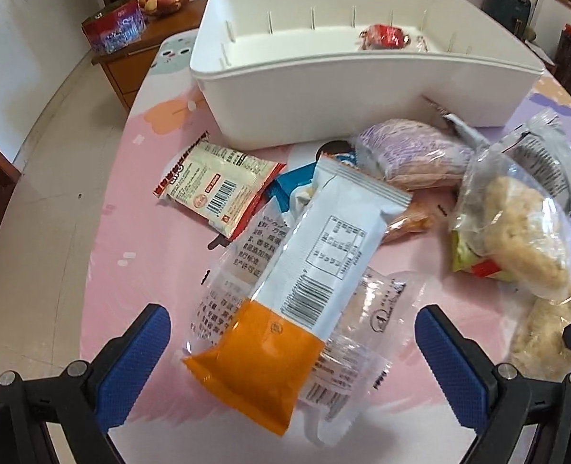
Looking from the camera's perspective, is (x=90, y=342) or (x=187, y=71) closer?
(x=90, y=342)

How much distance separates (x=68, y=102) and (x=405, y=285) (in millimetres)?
2404

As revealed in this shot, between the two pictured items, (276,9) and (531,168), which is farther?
(276,9)

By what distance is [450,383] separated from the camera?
0.07 m

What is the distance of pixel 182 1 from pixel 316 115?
115.1 cm

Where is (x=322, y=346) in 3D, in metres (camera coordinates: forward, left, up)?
(0.116, -0.015, -0.048)

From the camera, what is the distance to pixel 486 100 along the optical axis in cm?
19.3

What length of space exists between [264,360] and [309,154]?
0.17 meters

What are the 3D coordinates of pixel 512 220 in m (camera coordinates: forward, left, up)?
(0.133, -0.131, 0.006)

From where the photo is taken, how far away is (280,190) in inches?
7.89

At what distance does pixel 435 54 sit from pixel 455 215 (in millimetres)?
112

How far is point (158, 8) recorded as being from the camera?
0.82 meters

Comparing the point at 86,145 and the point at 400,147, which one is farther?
the point at 86,145

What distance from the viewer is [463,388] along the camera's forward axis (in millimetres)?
66

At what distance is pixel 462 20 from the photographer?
24.4 cm

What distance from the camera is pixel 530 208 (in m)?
0.13

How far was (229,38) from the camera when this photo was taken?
0.33 m
